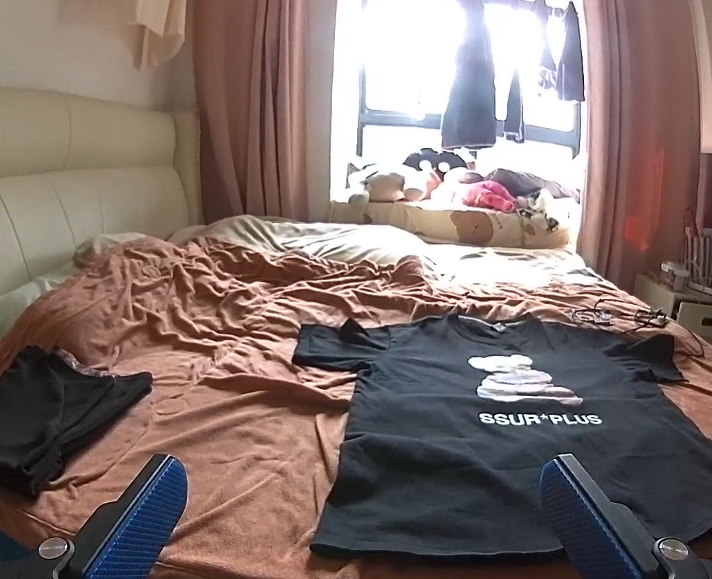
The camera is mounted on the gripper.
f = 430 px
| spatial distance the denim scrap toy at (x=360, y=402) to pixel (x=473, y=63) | not in view |
| brown bedspread pixel | (x=232, y=349) |
| range to pixel (x=563, y=57) | 1.86 metres |
| pixel of the black T-shirt | (x=523, y=440) |
| folded black garment position in the image | (x=39, y=411) |
